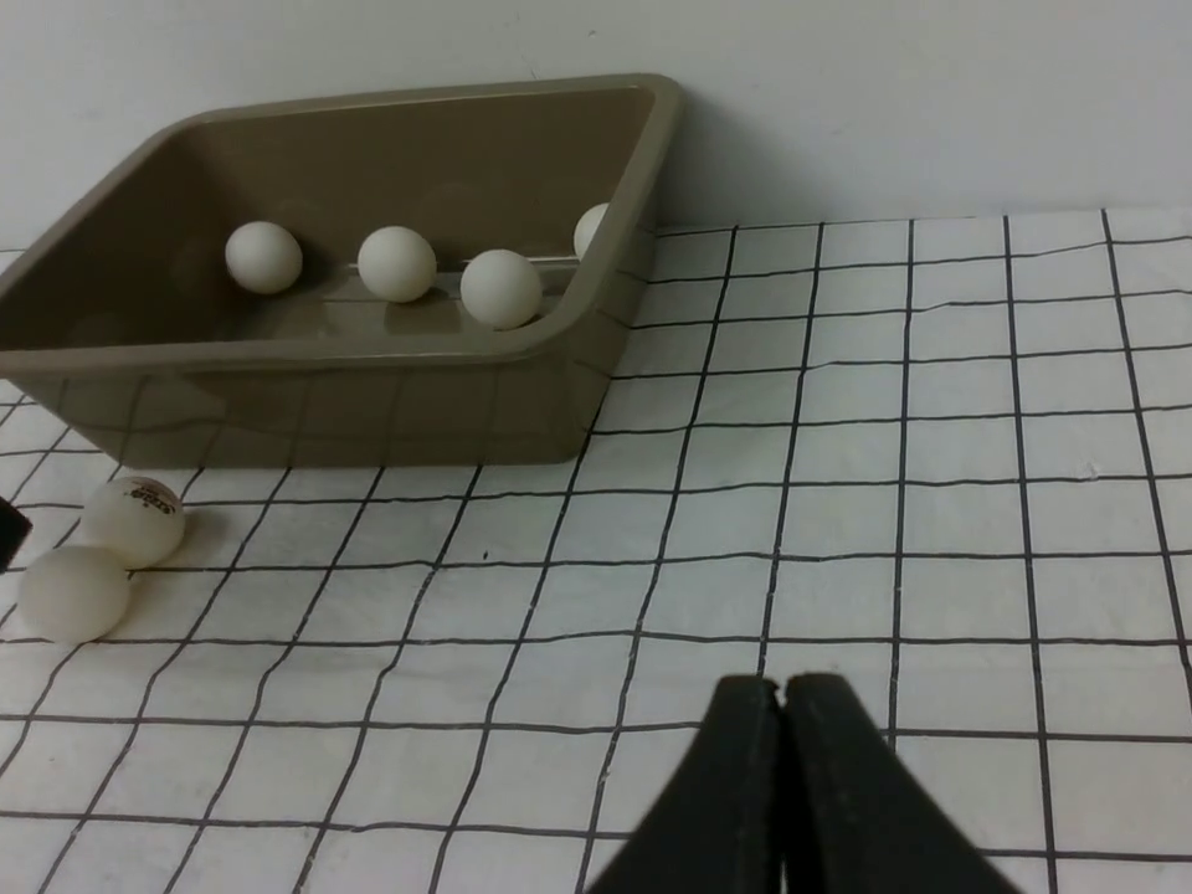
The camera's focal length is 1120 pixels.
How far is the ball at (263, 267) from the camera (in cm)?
60.7
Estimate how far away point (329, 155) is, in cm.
61.1
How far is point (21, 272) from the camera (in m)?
0.532
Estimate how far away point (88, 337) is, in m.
0.559
